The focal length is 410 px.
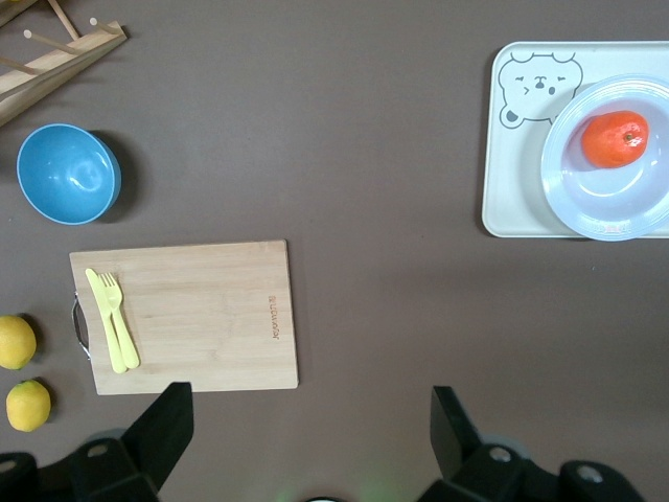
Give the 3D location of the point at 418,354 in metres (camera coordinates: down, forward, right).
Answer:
(0.156, 0.643, 0.128)

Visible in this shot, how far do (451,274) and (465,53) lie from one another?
1.025 feet

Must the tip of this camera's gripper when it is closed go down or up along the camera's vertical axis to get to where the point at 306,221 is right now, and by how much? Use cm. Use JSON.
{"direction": "up", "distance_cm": 11.3}

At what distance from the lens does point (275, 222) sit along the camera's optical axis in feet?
1.983

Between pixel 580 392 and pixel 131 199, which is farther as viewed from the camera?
pixel 580 392

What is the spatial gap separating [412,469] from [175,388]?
65.5 centimetres

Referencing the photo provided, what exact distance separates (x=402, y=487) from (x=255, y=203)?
540mm

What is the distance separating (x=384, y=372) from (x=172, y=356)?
1.106 feet

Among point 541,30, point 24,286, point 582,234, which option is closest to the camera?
point 541,30

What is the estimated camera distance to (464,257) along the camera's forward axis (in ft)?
2.003

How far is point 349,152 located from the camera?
0.583 m

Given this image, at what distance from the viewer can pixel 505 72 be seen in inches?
21.87

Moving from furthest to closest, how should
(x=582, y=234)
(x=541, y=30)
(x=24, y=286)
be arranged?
(x=24, y=286)
(x=582, y=234)
(x=541, y=30)

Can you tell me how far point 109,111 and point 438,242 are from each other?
20.30 inches

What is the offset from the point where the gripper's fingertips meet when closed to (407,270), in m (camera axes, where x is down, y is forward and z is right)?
(-0.040, 0.452, 0.116)

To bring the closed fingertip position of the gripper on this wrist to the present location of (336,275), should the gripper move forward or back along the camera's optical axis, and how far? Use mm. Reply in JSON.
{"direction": "forward", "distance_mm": 455}

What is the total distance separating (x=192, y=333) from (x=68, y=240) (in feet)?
0.777

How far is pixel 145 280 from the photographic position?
61.5 cm

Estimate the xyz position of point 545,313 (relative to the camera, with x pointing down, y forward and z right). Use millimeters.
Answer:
(89, 624, 321)

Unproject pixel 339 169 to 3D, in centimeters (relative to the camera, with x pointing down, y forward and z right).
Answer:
(-12.4, 58.8, 0.2)

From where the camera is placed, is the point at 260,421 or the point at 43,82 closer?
the point at 43,82

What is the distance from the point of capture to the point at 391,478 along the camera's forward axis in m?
0.690

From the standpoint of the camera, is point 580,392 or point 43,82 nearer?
point 43,82

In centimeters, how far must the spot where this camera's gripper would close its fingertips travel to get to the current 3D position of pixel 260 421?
56.3

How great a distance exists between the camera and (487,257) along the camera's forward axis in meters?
0.610

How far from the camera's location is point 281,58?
0.558 m

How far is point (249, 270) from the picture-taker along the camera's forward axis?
1.994ft
